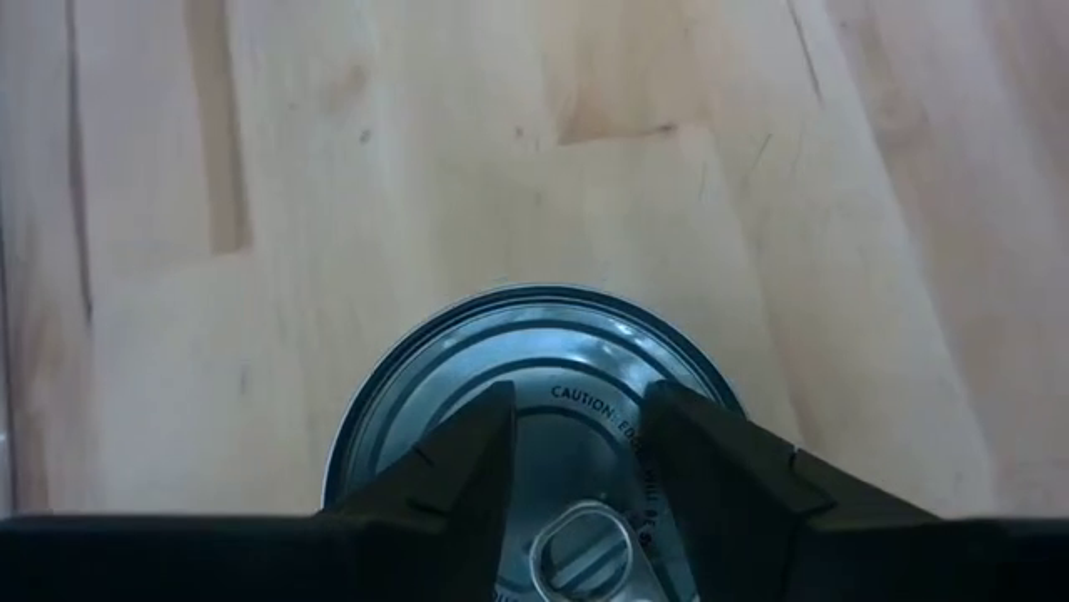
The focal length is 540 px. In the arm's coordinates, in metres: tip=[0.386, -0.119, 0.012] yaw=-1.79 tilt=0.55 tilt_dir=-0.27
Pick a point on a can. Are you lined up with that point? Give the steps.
Can: pixel (562, 340)
Spot straight below the gripper: (588, 400)
Offset right in the picture ≈ -0.005 m
Offset up in the picture ≈ 0.013 m
Picture right, in the arm's axes = (cos(yaw), sin(yaw)) = (cos(-1.79), sin(-1.79)) = (-0.217, -0.976)
Picture up, in the arm's axes = (-sin(yaw), cos(yaw)) = (0.976, -0.217)
Move = offset right × picture right + offset up × picture up = -0.005 × (-0.217, -0.976) + 0.013 × (0.976, -0.217) = (0.014, 0.002) m
New position = tip + move = (0.386, -0.119) + (0.014, 0.002) = (0.400, -0.117) m
Length of the move = √(0.014² + 0.002²) = 0.014 m
Lined up (within 0.02 m)? 0.014 < 0.02, so yes
